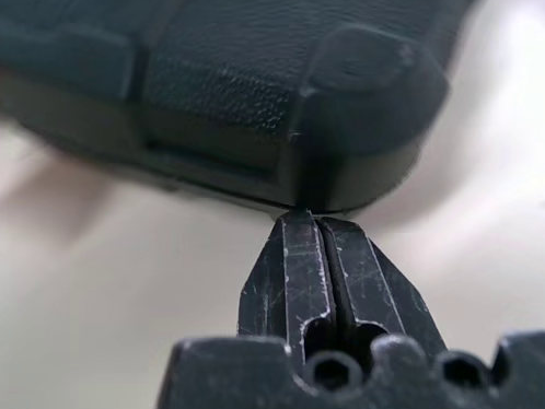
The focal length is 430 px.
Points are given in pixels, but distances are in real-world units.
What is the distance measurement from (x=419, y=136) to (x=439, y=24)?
25mm

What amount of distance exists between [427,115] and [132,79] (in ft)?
0.192

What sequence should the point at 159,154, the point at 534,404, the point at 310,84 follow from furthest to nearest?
the point at 159,154 → the point at 310,84 → the point at 534,404

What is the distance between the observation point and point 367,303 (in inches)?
2.53

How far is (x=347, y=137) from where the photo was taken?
0.080 metres

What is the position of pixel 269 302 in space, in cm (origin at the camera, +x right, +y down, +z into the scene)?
(0.0, 1.5, 6.6)

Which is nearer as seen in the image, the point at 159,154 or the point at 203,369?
the point at 203,369

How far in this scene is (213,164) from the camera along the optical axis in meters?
0.095

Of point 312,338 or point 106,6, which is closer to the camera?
point 312,338

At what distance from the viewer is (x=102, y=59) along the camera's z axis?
0.086 meters

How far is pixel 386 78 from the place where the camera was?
0.263 ft

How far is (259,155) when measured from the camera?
8.6 centimetres

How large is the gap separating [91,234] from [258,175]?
65 mm

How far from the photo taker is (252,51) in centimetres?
8.3

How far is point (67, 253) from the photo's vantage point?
128mm

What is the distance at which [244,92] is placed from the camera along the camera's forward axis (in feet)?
0.265

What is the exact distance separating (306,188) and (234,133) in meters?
0.020

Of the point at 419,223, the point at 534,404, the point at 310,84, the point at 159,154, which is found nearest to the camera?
the point at 534,404

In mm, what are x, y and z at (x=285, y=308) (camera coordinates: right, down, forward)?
(2, 15, 64)

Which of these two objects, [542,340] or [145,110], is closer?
[542,340]

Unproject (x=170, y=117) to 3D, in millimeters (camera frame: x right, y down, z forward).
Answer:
(-20, -17, 87)

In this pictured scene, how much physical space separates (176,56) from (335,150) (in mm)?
35

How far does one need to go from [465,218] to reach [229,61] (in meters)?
0.080
